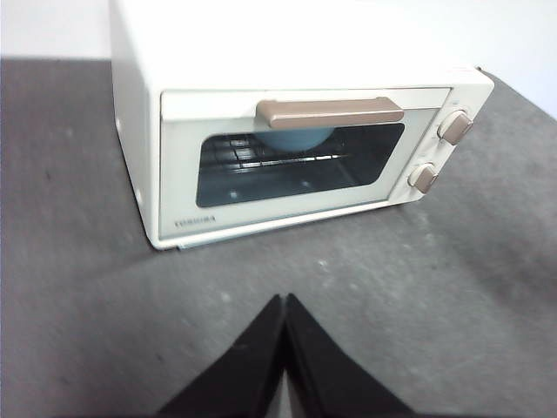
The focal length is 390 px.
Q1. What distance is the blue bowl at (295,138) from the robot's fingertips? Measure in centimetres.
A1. 30

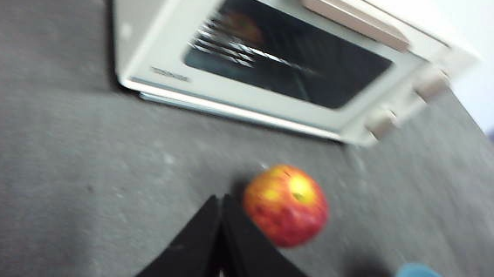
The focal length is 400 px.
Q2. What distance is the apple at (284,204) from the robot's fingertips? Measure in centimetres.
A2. 24

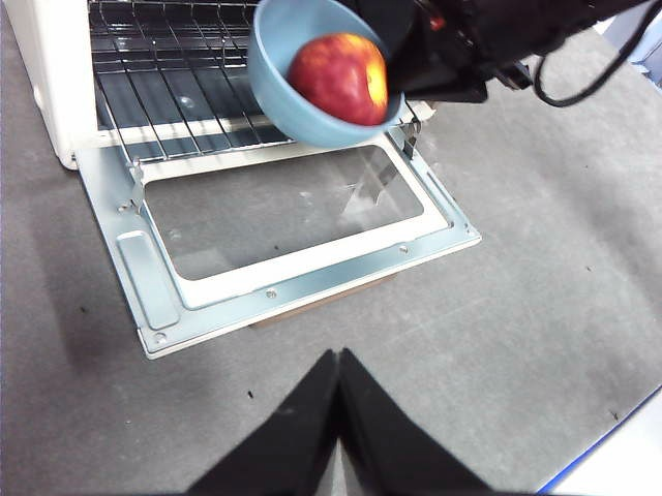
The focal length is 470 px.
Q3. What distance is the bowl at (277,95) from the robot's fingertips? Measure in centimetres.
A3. 25

